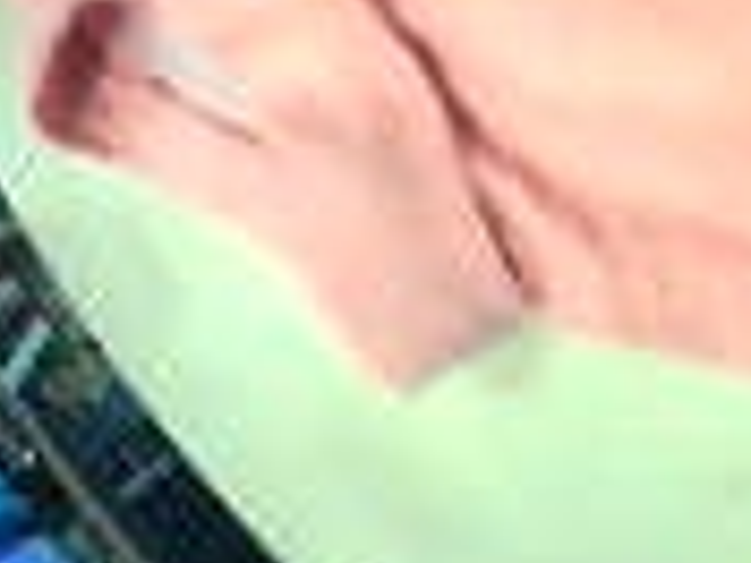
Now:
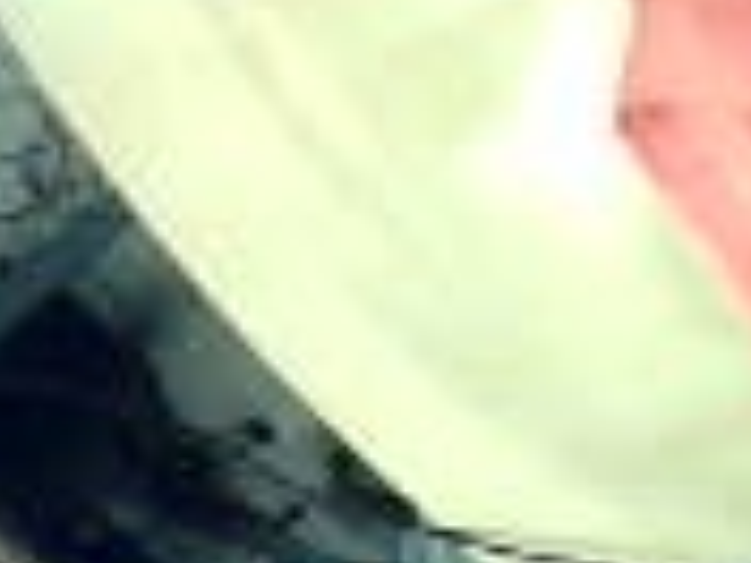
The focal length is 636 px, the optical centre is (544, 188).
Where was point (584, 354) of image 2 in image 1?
[334, 525]
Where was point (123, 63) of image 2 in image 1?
[46, 240]
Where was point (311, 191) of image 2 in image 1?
[141, 348]
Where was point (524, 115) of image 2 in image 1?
[186, 311]
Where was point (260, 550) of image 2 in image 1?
out of view
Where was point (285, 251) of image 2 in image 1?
[155, 389]
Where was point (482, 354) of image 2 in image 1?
[279, 502]
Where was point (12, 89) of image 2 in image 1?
hidden
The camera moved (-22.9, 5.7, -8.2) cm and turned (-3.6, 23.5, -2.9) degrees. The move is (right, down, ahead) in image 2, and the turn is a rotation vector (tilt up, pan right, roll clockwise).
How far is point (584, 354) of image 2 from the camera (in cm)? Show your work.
Match in image 1: (334, 525)
Lens distortion: too large to triangulate
Depth ~ 30.0 cm
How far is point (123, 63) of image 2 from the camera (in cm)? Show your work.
Match in image 1: (46, 240)
Lens distortion: too large to triangulate
Depth ~ 27.1 cm
